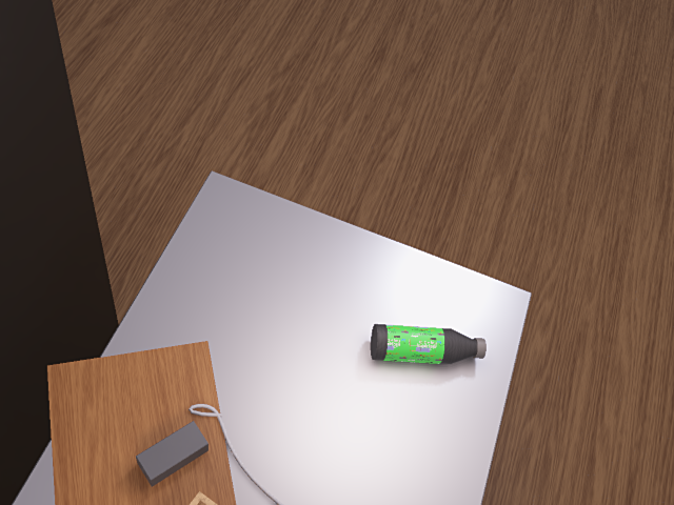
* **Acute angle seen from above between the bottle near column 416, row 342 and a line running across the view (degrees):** 0 degrees
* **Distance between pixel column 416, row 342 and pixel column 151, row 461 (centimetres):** 38.7 centimetres
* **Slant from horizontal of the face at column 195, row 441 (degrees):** 0 degrees
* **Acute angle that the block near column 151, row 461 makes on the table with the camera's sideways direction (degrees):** 37 degrees
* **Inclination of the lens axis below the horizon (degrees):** 57 degrees
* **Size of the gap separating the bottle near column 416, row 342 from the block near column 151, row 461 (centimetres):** 25.7 centimetres
